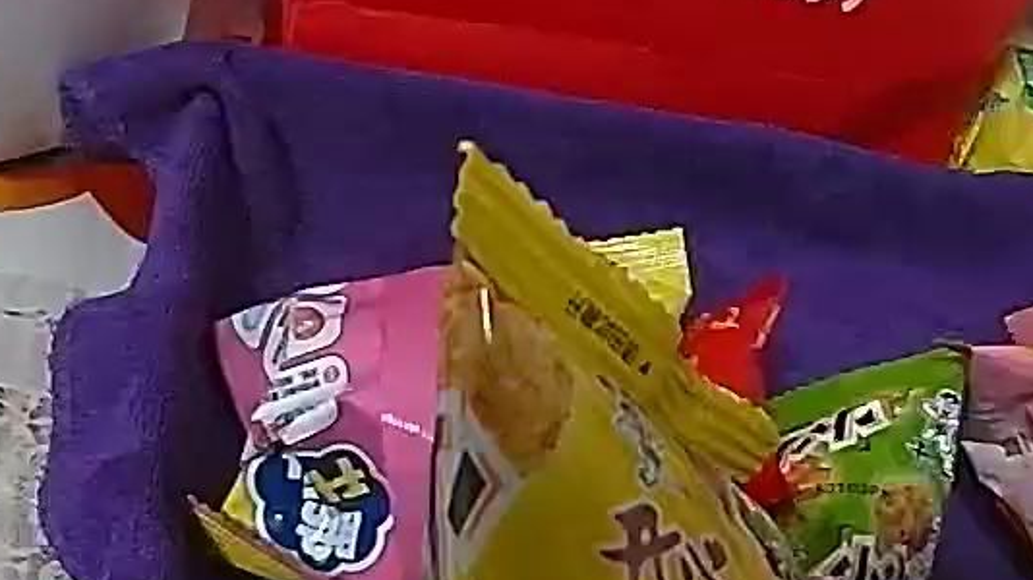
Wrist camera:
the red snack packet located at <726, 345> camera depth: 9.7 inches.
